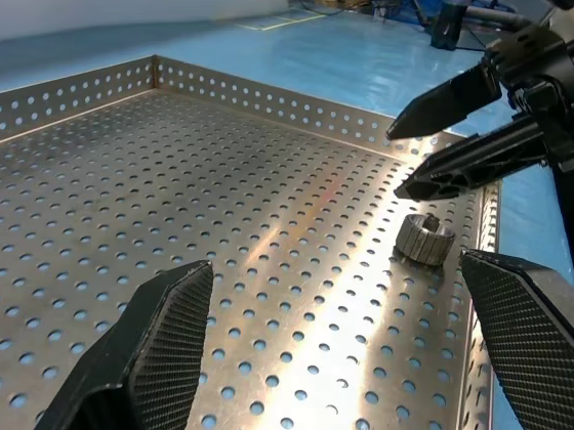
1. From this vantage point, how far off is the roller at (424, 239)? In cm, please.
24.1 cm
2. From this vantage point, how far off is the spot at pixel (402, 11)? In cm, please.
103.7 cm
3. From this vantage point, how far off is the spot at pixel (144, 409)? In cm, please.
6.4 cm
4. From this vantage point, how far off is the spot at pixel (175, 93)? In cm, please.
44.2 cm
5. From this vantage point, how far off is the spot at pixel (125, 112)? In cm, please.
38.9 cm
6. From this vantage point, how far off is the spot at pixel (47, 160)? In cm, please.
30.5 cm
